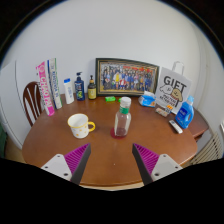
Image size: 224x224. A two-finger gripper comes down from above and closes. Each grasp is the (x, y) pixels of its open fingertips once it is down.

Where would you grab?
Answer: [[117, 107], [132, 106]]

